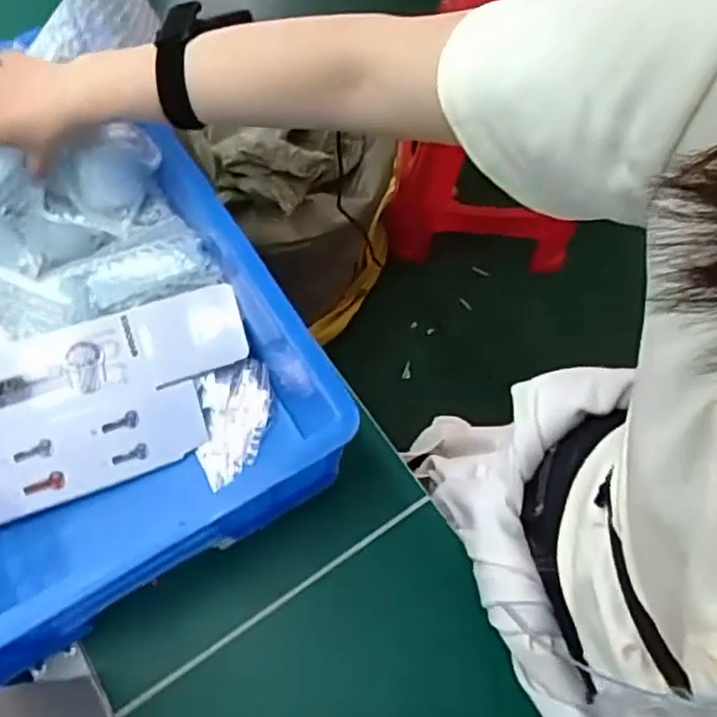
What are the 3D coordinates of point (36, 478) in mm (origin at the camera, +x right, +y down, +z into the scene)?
(-262, 98, 528)

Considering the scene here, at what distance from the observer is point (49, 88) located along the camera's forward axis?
439 millimetres

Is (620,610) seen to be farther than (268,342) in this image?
No

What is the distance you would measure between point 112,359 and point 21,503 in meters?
0.14

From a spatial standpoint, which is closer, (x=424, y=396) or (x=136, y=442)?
(x=136, y=442)

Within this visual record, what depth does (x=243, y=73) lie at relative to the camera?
1.354ft

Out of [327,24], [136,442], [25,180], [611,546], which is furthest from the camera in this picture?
[136,442]

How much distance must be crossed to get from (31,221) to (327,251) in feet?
2.47

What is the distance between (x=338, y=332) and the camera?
140.9 cm

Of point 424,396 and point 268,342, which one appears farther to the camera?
point 424,396

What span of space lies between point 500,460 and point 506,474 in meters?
0.01

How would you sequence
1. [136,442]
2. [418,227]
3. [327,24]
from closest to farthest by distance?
[327,24]
[136,442]
[418,227]

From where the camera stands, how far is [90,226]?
0.55 meters

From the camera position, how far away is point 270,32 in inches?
15.73

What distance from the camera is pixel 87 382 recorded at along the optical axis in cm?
52.9

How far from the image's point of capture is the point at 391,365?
1448 millimetres

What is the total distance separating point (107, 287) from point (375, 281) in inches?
36.59

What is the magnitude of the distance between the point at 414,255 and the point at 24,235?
39.45 inches

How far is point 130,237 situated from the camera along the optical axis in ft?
1.88

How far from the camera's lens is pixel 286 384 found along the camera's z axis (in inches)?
23.65

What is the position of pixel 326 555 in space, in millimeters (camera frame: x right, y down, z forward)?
(-29, 163, 580)

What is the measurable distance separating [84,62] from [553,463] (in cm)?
44.7

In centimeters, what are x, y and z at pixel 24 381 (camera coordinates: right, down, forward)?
(-26.6, 1.9, 50.9)
